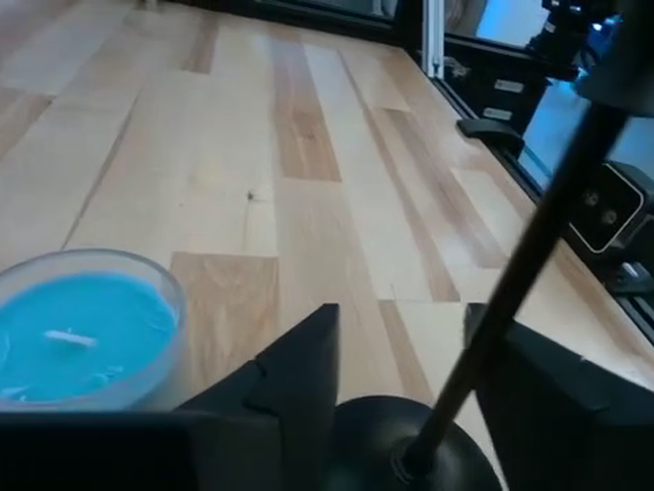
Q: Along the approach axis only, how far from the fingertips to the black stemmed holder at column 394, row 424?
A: Looks like 1.9 centimetres.
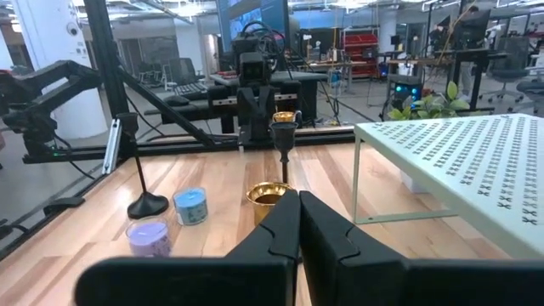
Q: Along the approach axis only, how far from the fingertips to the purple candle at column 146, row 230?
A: Looks like 20.5 centimetres.
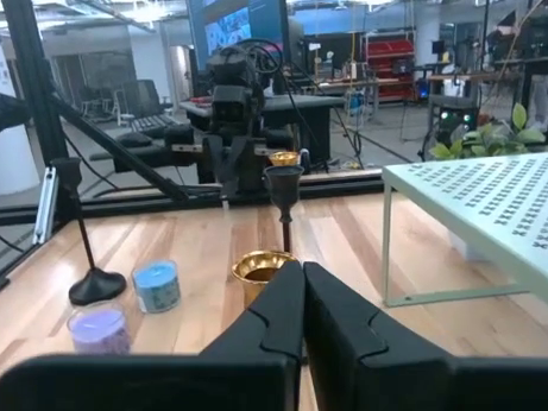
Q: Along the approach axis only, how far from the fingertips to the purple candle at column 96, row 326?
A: Looks like 19.9 centimetres.
